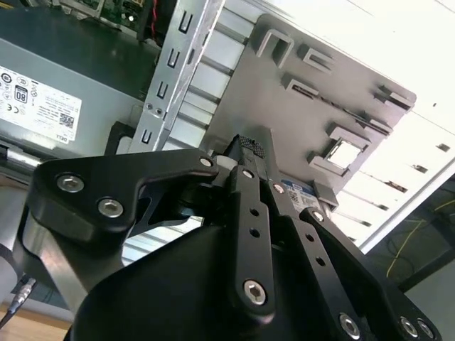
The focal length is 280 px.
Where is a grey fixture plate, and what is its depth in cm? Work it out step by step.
Pixel: (259, 97)
Opposite edges: (231, 78), (373, 149)
Size in the image = sqrt((373 - 231)^2 + (149 - 78)^2) = 159 px
Physical size: about 21.4 cm
Depth = focal length * physical size / size in the image = 280 * 21.4 / 159 = 37.7 cm
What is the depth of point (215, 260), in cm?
8.0
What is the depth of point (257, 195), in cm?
11.0
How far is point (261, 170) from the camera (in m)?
0.144
